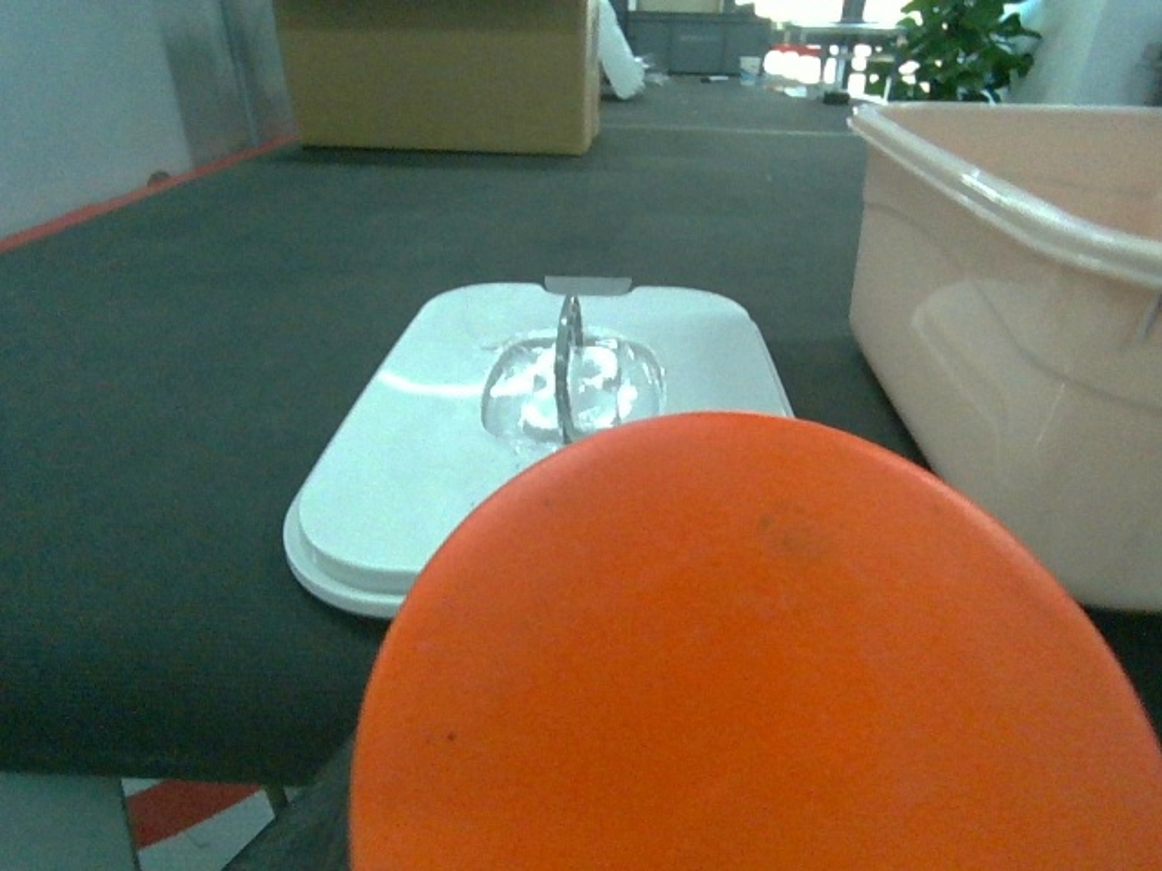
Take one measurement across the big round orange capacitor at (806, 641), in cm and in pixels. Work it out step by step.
True size ≈ 6.7 cm
Opposite edges: (385, 641), (1104, 641)
Size in the image = 1104 - 385 = 719 px
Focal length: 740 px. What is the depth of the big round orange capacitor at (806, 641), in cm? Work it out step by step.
Depth = focal length × true size / size in the image = 740 × 6.7 / 719 = 6.9 cm
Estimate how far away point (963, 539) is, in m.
0.07
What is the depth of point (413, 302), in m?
0.58
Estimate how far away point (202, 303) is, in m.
0.57
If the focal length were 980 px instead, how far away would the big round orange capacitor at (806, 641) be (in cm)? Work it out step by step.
Depth = focal length × true size / size in the image = 980 × 6.7 / 719 = 9.1 cm
